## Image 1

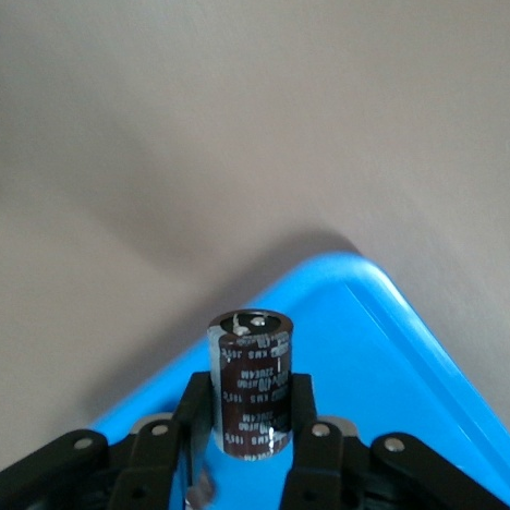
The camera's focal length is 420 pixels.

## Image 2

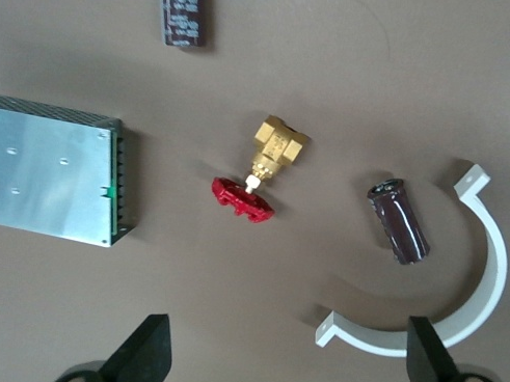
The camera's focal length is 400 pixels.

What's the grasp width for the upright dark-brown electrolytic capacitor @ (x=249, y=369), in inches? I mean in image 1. Maybe 1.1 inches.
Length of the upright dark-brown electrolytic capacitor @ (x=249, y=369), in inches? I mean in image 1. Best guess, 2.0 inches.
